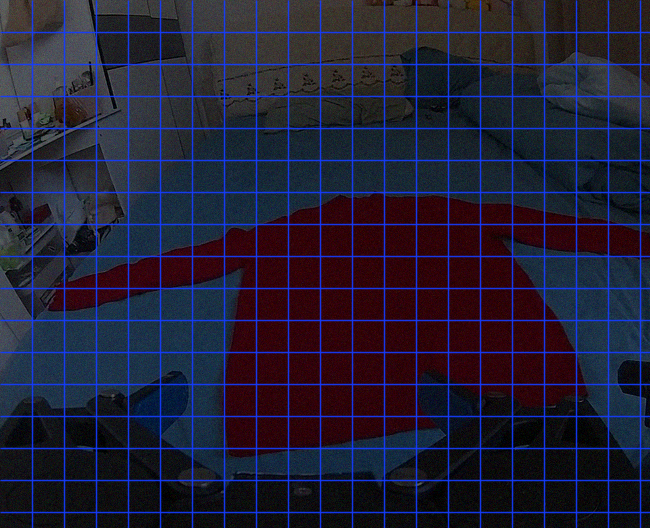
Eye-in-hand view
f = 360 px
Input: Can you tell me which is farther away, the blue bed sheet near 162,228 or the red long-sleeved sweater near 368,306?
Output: blue bed sheet
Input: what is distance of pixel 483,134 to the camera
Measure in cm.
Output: 112.3
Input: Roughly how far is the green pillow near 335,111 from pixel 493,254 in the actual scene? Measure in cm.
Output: 107.3
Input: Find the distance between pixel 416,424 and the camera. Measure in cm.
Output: 32.4
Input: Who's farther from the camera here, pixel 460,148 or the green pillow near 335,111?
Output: green pillow near 335,111
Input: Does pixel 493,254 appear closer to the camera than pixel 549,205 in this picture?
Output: yes
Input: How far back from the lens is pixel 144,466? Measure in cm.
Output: 5.7
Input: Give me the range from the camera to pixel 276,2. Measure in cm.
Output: 149.8
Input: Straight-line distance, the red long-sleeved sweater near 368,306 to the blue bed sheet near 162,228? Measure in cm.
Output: 54.6
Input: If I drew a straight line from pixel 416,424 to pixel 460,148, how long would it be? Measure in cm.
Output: 92.7
